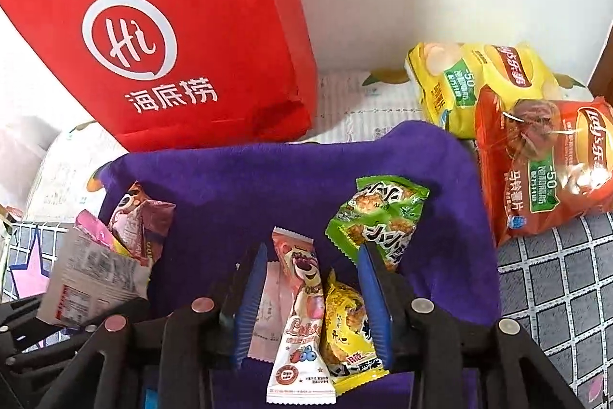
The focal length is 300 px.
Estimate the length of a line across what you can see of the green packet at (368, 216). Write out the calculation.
Real size ≈ 5.2 cm
Edges: (342, 205), (412, 235)
Size in the image = √((412 - 342)² + (235 - 205)²) = 76 px
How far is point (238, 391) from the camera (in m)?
0.168
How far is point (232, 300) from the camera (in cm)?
7.8
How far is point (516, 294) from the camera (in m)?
0.173
